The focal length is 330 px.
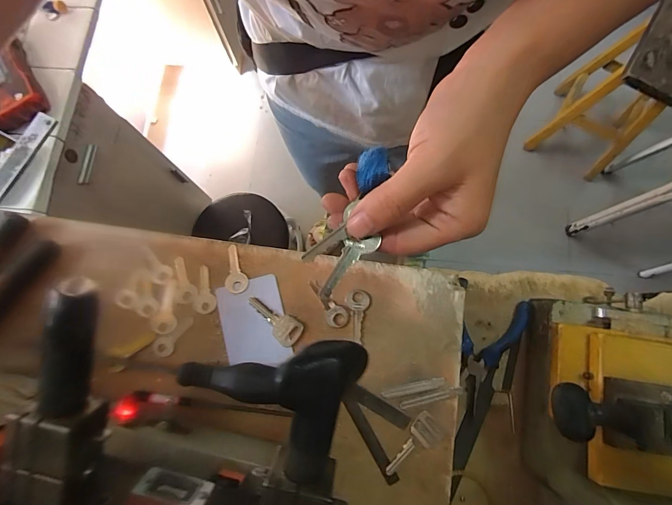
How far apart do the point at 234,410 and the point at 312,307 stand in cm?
10.3

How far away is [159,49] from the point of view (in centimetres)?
126.1

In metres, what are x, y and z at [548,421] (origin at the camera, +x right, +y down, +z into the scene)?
(0.225, 0.179, 0.350)

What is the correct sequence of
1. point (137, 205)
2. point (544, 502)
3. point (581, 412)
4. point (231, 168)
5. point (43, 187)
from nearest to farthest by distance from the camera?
point (581, 412)
point (544, 502)
point (43, 187)
point (137, 205)
point (231, 168)

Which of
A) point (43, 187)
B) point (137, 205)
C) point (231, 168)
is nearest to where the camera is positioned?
point (43, 187)

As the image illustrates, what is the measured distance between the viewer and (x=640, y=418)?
0.947 ft

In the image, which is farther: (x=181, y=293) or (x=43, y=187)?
(x=43, y=187)

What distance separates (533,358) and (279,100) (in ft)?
1.41

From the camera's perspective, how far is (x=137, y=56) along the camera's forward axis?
4.055 feet

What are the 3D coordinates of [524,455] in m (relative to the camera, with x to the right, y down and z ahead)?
(0.219, 0.235, 0.384)

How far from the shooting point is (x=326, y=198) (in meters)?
0.19

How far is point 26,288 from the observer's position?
30.4 cm

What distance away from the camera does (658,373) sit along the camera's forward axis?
0.31 meters

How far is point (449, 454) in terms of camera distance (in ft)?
0.86

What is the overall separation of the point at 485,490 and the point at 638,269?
119.7cm

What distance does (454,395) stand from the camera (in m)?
0.27

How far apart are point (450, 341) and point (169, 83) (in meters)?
1.51

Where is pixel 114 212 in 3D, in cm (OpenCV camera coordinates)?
(-43.6, -7.9, 66.0)

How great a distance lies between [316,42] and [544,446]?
458 mm

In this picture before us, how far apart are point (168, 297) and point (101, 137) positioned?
51.2 cm

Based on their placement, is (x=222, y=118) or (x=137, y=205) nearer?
(x=137, y=205)

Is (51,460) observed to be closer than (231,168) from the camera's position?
Yes

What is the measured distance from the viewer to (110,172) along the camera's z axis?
0.65 meters
